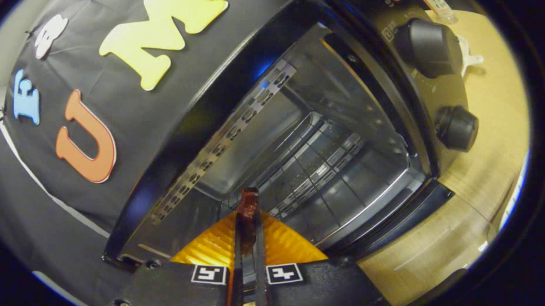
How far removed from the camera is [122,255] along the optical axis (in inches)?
4.34

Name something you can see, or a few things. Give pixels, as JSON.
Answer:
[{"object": "toaster oven", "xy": [368, 0]}, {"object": "wire rack", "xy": [321, 159]}, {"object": "wooden bench", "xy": [492, 100]}]

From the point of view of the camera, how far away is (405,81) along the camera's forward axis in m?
0.067

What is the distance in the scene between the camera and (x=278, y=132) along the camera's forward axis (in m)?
0.300

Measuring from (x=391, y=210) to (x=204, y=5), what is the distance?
595mm

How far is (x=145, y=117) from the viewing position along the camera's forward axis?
0.406m

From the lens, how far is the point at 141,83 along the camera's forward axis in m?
0.373

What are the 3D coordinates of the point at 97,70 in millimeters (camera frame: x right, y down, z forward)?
(-514, -274, 320)

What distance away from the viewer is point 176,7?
0.306 meters

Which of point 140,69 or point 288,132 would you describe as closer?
point 288,132

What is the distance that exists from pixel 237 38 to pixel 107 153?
0.538 m

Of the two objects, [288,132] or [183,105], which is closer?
[288,132]

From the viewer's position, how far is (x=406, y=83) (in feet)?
0.222

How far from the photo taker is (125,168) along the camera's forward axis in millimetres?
439

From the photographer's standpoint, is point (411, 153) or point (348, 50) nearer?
point (348, 50)

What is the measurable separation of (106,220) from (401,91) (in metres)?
0.889

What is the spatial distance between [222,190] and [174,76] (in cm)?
33.6

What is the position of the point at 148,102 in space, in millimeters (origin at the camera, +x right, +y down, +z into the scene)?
(-315, -144, 395)
